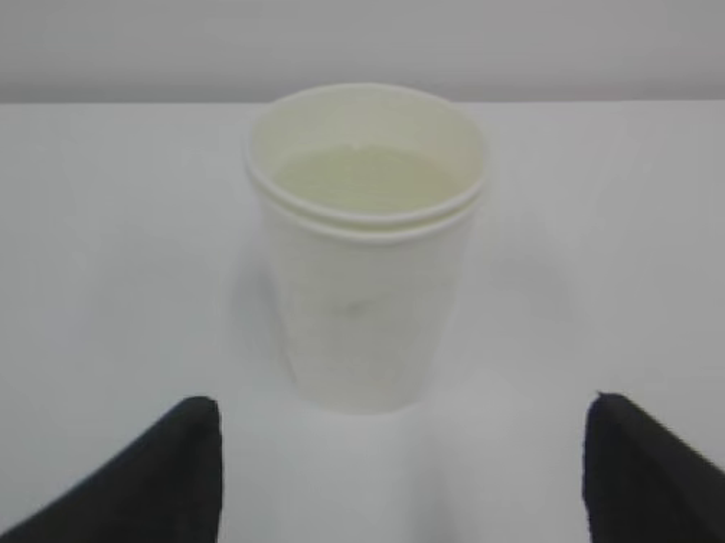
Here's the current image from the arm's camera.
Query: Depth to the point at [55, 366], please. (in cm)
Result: 24.9
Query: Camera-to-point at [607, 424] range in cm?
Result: 10.5
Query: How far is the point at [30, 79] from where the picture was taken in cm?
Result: 40.8
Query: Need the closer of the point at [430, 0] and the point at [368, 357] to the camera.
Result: point at [368, 357]
